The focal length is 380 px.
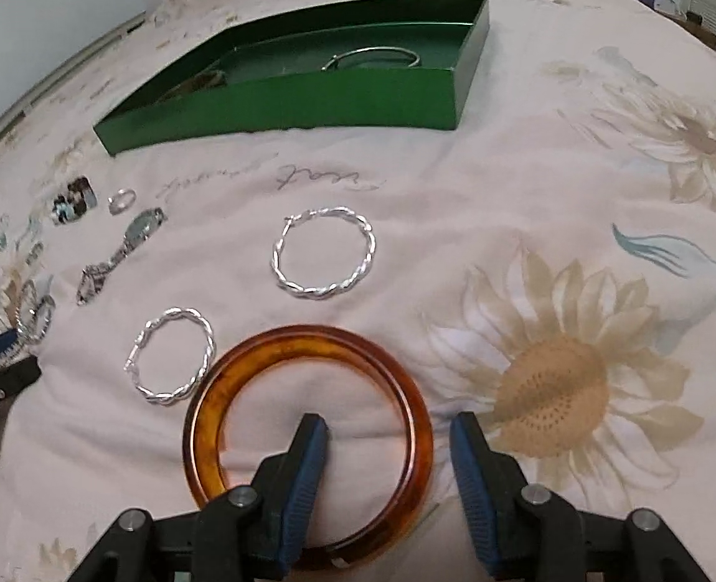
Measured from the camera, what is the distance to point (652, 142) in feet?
0.464

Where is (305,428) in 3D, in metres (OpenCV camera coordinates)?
(-0.014, 0.036, 0.096)

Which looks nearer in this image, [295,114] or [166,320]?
[166,320]

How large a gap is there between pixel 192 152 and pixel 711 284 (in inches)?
10.82

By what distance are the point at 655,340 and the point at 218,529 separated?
124 mm

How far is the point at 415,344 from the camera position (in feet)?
0.354

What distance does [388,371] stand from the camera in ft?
0.335

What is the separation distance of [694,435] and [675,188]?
113mm

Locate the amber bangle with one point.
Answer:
(418,427)

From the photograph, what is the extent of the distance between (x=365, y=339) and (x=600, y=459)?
2.90 inches

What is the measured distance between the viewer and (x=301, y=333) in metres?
0.117

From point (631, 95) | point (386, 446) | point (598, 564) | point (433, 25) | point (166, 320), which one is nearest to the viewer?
point (598, 564)

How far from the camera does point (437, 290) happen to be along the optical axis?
11.8 centimetres

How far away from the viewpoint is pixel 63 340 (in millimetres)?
152

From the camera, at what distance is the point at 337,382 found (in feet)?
0.354

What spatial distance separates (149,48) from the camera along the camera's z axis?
70.6 cm

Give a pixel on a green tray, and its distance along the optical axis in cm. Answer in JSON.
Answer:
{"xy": [296, 96], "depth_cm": 18.8}

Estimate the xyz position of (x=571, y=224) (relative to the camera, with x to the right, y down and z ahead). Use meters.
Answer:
(0.076, -0.026, 0.122)

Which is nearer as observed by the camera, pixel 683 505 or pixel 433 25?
pixel 683 505
